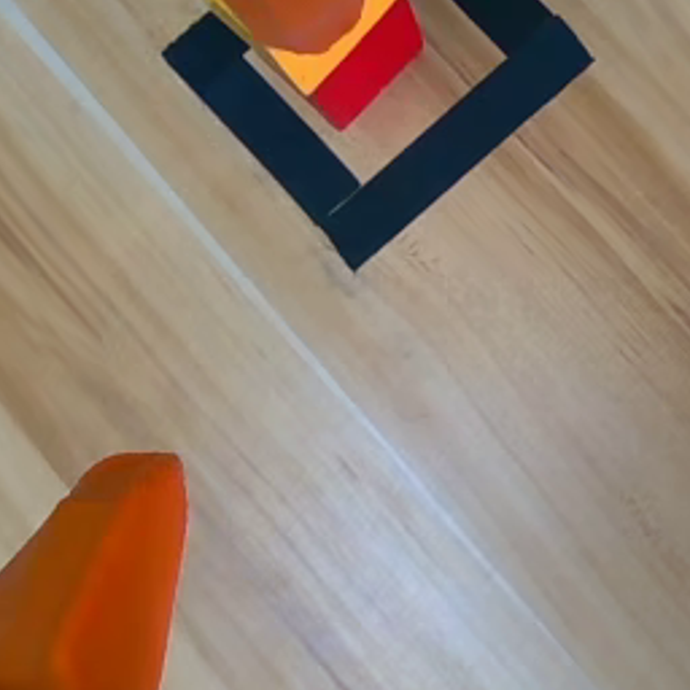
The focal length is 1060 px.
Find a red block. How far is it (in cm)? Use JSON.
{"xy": [389, 44], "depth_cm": 32.2}
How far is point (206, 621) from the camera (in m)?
0.344
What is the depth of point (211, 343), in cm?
34.9
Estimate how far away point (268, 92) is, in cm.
35.0
